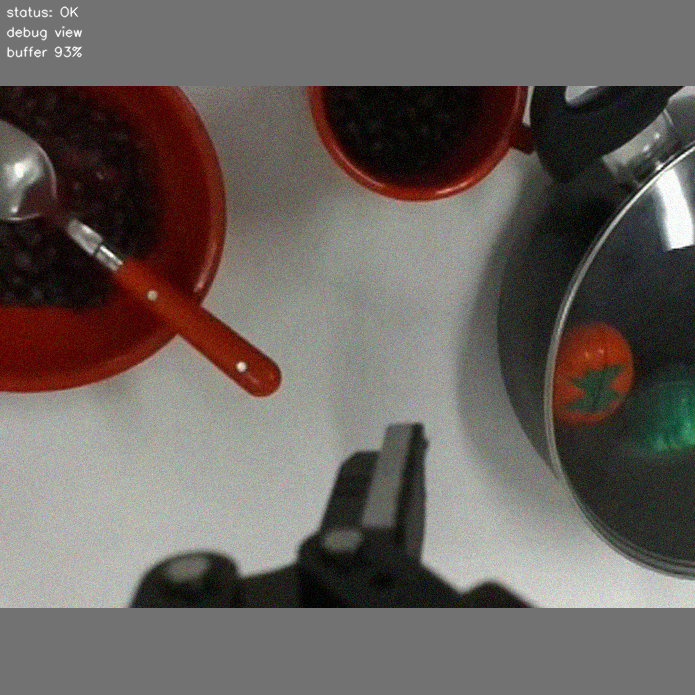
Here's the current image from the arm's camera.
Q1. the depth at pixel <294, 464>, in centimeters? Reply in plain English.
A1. Around 49cm.

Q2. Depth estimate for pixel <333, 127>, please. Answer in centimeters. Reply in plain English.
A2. Close to 38cm.

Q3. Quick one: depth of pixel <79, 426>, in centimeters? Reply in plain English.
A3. That's 47cm.

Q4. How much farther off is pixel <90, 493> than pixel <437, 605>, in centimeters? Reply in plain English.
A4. Roughly 38cm.

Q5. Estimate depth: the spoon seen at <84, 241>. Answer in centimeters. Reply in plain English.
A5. Estimated at 40cm.

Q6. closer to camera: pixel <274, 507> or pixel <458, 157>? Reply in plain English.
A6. The nearer one is pixel <458, 157>.

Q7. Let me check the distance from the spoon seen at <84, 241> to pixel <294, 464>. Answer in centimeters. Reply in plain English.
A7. About 17cm apart.

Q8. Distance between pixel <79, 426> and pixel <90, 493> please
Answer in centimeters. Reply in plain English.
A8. They're about 4cm apart.

